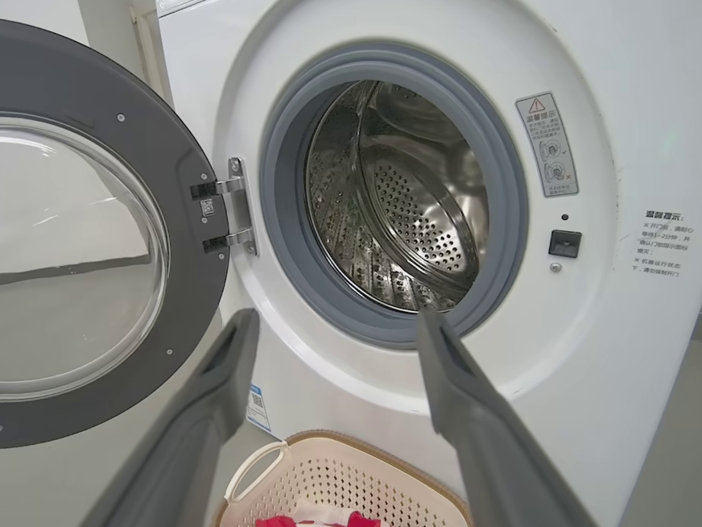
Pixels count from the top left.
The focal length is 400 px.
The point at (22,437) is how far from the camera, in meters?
0.445 m
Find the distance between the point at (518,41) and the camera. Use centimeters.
33.1 cm
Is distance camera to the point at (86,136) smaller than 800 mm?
yes
